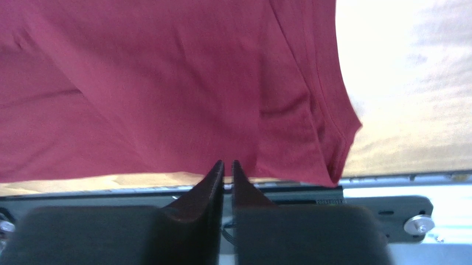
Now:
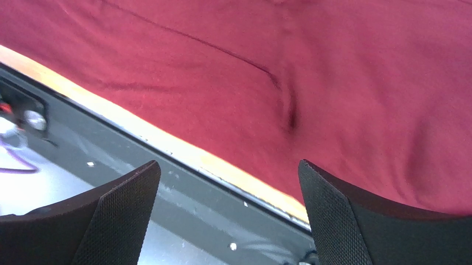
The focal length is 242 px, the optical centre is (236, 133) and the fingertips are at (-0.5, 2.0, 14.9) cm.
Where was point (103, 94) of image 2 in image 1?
[19, 178]
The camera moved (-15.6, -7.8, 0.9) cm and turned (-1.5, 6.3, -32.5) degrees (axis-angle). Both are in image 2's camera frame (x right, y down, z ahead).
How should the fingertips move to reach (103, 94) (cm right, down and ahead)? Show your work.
Match in image 1: (19, 178)
Lens distortion: small
Corrected for the turn = (19, 178) rotated by (1.5, -6.3, 32.5) degrees = (-21, 31)
Parallax in x = -21 - 103 = -124 px
Pixels from centre = -21 - 236 = -257 px
Depth = (focal length * move right - pixels from centre * move ahead) / parallax = (242 * (-15.6) - (-257) * 0.9) / (-124) = (-3775.2 - (-231.3)) / (-124) = -3543.9 / (-124) = 28.6 cm
Right of the camera: about -15.9 cm
Down from the camera: about -4.7 cm
Offset = (right, down, depth) - fingertips = (-15.9, -4.7, 28.6) - (-0.5, 2.0, 14.9) = (-15.4, -6.7, 13.7) cm
If I closed now, would that point be between the fingertips? no
